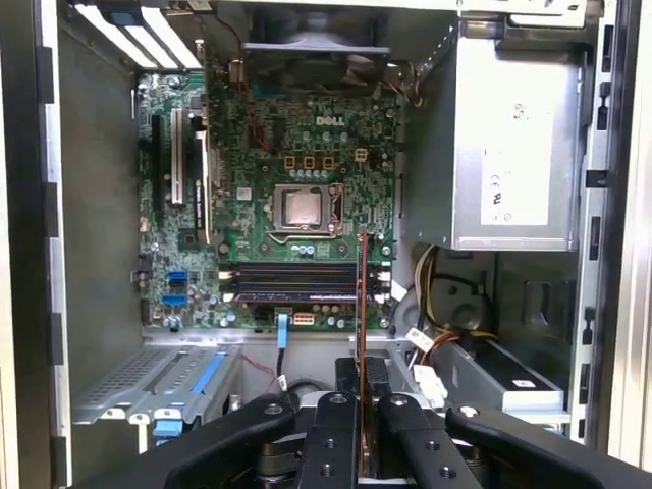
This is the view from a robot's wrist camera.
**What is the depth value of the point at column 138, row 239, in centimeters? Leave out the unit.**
38.4

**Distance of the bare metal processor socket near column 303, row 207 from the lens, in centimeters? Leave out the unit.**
38.4

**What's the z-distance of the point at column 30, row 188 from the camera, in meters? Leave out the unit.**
0.227

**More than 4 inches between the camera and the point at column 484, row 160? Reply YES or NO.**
YES

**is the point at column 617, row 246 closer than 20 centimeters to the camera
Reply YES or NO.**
NO

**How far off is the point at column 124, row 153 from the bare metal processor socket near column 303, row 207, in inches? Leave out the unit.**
6.6

